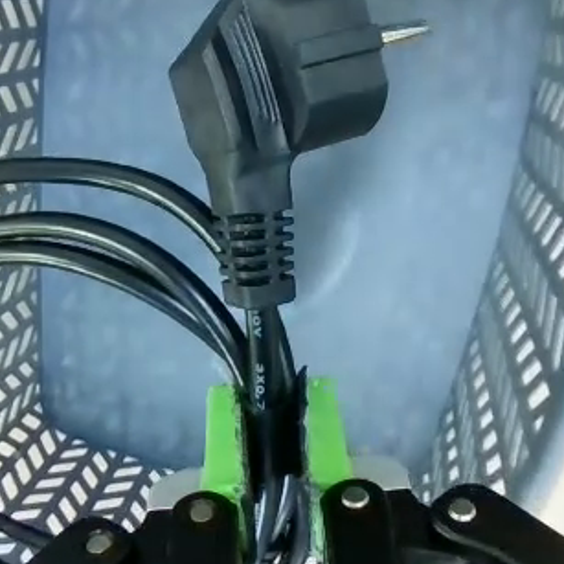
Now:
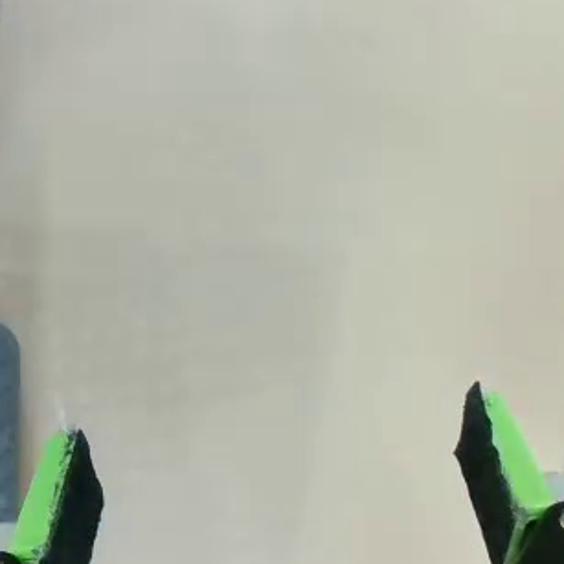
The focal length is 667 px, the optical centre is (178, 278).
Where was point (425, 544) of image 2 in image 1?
out of view
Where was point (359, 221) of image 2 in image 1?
out of view
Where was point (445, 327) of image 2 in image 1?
out of view
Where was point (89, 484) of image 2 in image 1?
on the gripper
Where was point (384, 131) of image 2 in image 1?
out of view
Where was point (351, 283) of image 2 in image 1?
out of view
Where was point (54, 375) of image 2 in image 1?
out of view
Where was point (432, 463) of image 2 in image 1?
out of view
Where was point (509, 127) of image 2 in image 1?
out of view
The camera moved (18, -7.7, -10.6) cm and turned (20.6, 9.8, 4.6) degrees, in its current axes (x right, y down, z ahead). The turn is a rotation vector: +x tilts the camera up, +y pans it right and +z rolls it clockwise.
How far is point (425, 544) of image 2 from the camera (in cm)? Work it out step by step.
Same point in image 1: out of view, so can't triangulate
Depth by eye ≈ 33.1 cm
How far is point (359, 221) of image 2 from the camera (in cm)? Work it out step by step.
Same point in image 1: out of view, so can't triangulate
Depth by eye ≈ 32.5 cm
